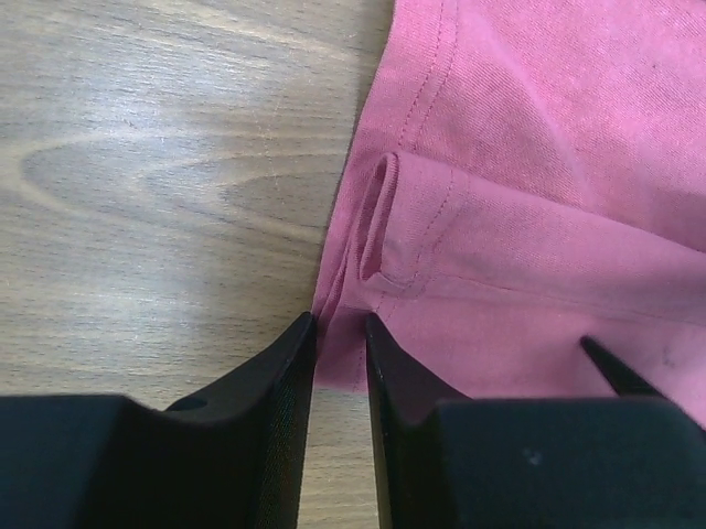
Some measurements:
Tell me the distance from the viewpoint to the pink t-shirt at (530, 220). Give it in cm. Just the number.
15.3
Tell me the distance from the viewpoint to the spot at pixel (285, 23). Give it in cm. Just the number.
12.9
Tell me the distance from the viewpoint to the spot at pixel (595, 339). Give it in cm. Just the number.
17.5
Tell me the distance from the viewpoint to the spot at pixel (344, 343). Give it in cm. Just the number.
15.7
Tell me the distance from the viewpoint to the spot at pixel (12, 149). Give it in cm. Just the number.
12.4
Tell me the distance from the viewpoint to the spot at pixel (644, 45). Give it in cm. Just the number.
14.7
